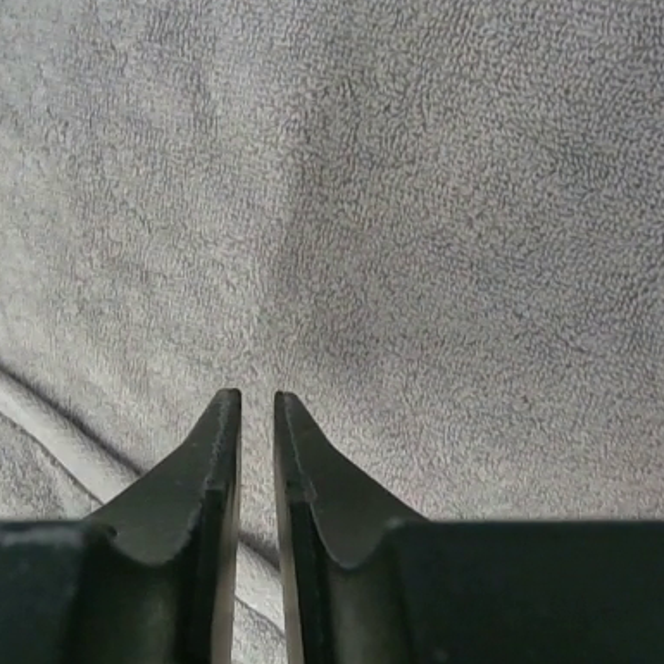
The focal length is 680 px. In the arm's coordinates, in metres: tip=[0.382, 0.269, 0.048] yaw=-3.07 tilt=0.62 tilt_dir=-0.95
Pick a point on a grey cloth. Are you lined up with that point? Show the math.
Grey cloth: pixel (447, 169)
Spot straight below the gripper: (306, 347)
Offset right in the image ≈ 0.034 m
Offset up in the image ≈ 0.049 m
Image right, in the arm's axes = (cos(yaw), sin(yaw)) = (cos(-3.07), sin(-3.07)) = (-0.997, -0.072)
Image up, in the arm's axes = (-sin(yaw), cos(yaw)) = (0.072, -0.997)
Move = offset right * image right + offset up * image up = 0.034 * (-0.997, -0.072) + 0.049 * (0.072, -0.997) = (-0.030, -0.051) m
Goal = tip + move = (0.382, 0.269) + (-0.030, -0.051) = (0.352, 0.218) m
Distance to move = sqrt((-0.030)^2 + (-0.051)^2) = 0.059 m
Lined up (within 0.02 m)? 0.059 >= 0.02, so no
